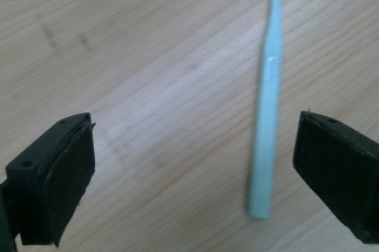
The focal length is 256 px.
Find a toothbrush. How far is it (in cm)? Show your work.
Pixel: (267, 116)
Endpoints: (257, 93), (278, 95)
Apparent size = √((278 − 257)² + (95 − 93)²) = 21 px
Real size ≈ 1.3 cm
Distance from the camera = focal length × real size / apparent size = 256 × 1.3 / 21 = 15.8 cm
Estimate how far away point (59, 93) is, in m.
0.181
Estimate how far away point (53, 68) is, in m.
0.183
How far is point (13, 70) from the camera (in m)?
0.186
